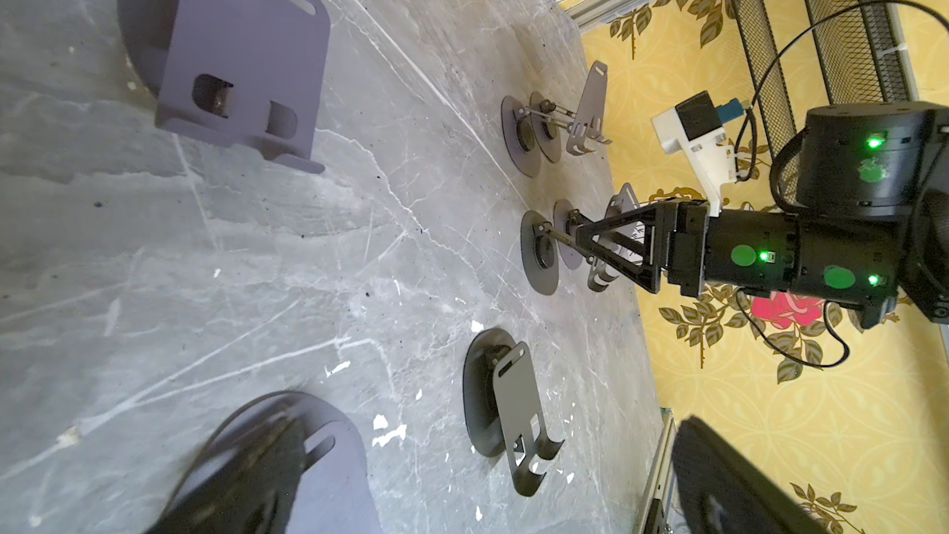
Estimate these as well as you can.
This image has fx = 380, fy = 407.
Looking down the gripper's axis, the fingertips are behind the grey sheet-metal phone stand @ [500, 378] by 130 mm.
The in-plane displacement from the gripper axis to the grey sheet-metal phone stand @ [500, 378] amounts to 13 mm right and 124 mm down.
